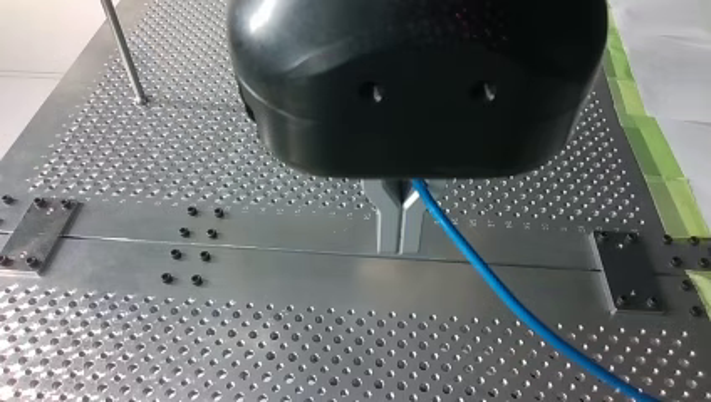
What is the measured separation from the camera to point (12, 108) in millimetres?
1736

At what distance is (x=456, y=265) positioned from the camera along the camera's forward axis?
538mm

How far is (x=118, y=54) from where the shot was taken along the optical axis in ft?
2.545

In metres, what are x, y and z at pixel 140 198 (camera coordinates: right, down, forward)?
(-0.255, -0.021, 0.589)

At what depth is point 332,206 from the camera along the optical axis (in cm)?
58.6

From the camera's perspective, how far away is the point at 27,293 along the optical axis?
0.505 meters

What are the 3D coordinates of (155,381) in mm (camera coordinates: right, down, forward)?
(-181, 145, 450)

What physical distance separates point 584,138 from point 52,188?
2.171 ft

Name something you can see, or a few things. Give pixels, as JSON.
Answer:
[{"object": "blue cable", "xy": [503, 297]}]

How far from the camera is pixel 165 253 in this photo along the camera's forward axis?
0.539 m

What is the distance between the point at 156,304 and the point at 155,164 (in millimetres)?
201

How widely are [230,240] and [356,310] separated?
161 millimetres

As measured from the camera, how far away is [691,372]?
18.31 inches

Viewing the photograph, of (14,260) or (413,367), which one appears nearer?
(413,367)

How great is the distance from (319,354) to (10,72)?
194.9cm

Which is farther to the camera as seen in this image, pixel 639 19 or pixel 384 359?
pixel 639 19

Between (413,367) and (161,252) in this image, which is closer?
(413,367)

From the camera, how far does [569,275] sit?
53.2 centimetres
